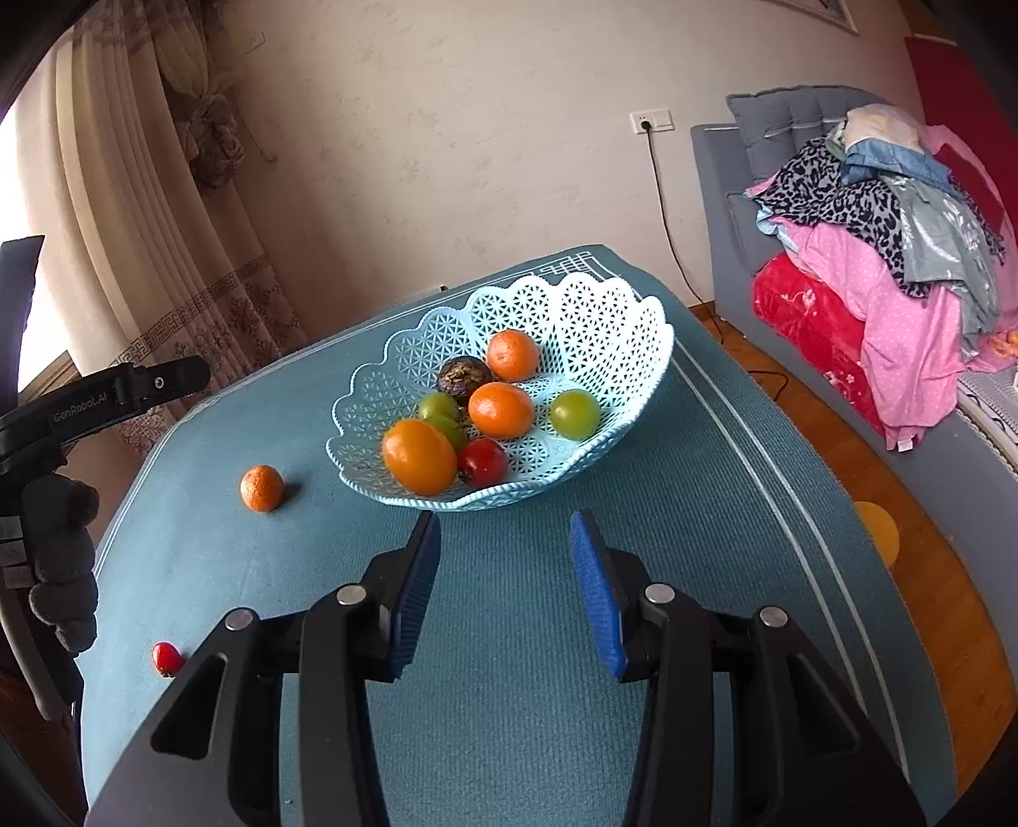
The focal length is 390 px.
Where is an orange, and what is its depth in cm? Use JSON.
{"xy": [500, 409], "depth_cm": 23.1}
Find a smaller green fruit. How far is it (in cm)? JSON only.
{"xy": [436, 403], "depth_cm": 26.3}
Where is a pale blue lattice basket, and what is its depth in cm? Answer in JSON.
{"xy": [602, 340], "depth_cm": 26.8}
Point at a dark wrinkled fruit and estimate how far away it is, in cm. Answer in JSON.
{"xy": [461, 375], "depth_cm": 27.9}
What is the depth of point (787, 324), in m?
1.062
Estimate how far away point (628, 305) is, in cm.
24.5
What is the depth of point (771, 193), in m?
0.982
